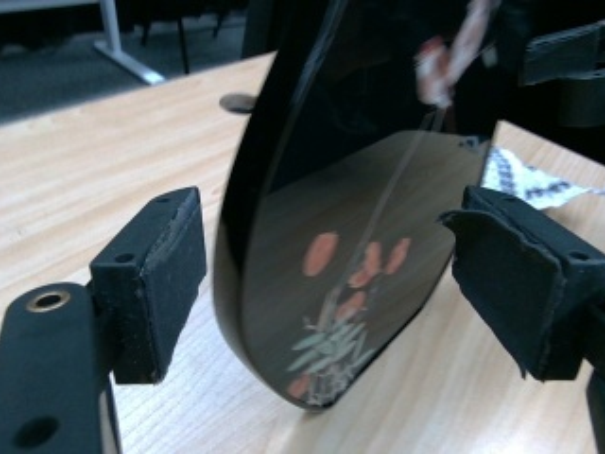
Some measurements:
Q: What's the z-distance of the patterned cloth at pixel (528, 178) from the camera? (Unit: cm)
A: Estimated at 36.9 cm.
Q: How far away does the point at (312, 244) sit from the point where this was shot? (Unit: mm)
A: The depth is 131 mm.
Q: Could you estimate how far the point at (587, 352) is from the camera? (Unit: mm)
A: Approximately 76 mm.
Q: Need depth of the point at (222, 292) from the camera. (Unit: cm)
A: 10.8 cm from the camera.
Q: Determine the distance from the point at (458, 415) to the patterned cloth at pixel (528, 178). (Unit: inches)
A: My estimate is 9.4 in.
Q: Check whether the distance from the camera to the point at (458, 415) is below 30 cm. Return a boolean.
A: True
